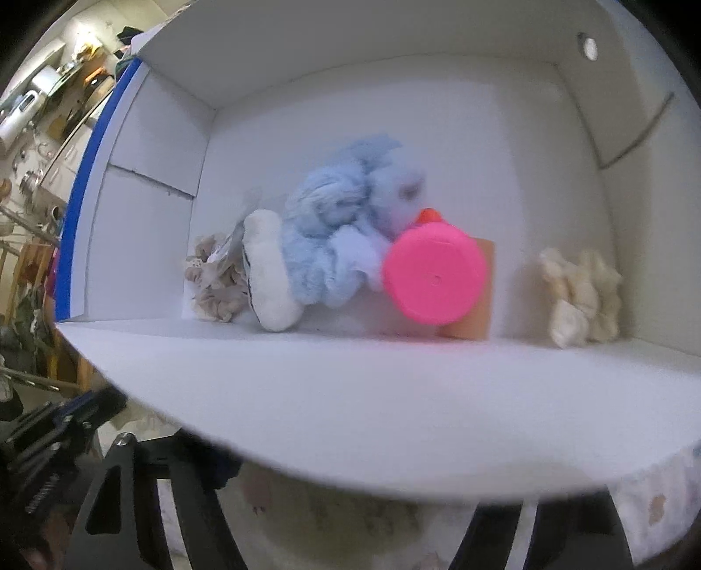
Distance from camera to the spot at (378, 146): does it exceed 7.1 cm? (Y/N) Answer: Y
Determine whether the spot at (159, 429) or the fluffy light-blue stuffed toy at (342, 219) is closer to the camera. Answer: The fluffy light-blue stuffed toy at (342, 219)
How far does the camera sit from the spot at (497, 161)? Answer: Approximately 12.6 cm
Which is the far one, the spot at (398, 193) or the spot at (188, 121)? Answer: The spot at (188, 121)
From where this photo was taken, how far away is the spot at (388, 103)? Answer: Approximately 14.8 cm
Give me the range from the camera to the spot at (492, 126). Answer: Approximately 12.6 cm
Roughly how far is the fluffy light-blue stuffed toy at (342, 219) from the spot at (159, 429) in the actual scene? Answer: Approximately 22.3 cm
